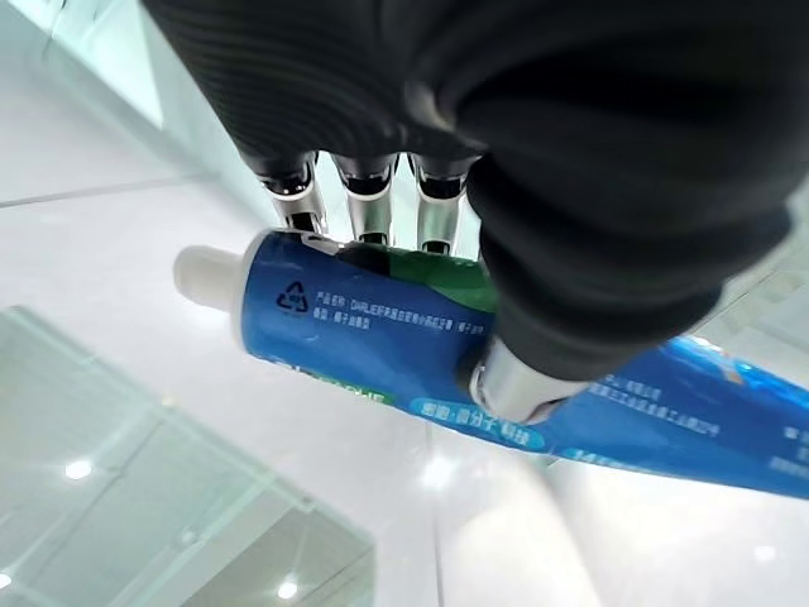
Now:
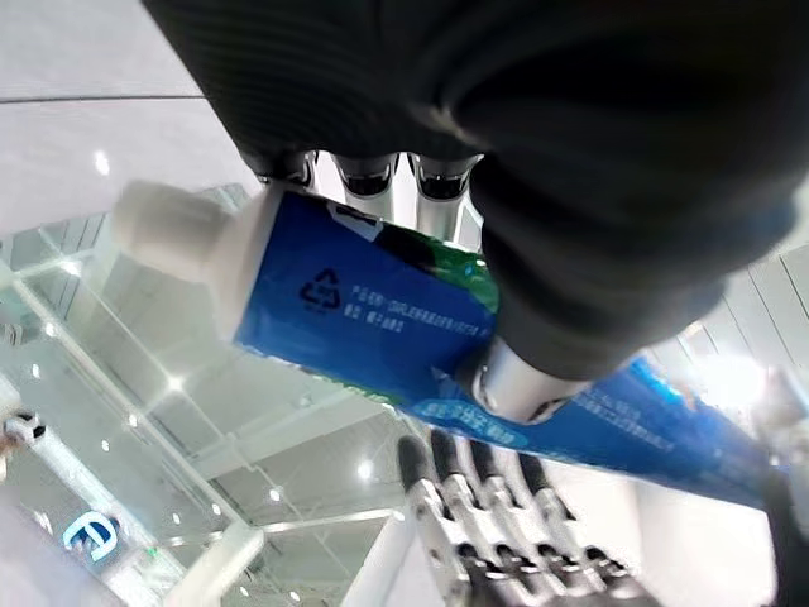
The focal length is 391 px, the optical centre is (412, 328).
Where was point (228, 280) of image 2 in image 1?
moved
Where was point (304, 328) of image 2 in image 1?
moved
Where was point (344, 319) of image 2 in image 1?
moved
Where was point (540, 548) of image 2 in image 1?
out of view
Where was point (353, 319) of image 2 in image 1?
moved
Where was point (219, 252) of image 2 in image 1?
moved
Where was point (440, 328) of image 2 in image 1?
moved
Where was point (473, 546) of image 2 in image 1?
out of view
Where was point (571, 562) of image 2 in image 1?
out of view
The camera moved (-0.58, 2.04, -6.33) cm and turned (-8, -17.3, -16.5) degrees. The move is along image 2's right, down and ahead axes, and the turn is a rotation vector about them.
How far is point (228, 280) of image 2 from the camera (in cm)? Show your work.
In image 1: it moved, so can't triangulate
Depth by eye: about 8.9 cm
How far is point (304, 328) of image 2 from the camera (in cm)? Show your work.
In image 1: it moved, so can't triangulate
Depth by eye: about 8.9 cm
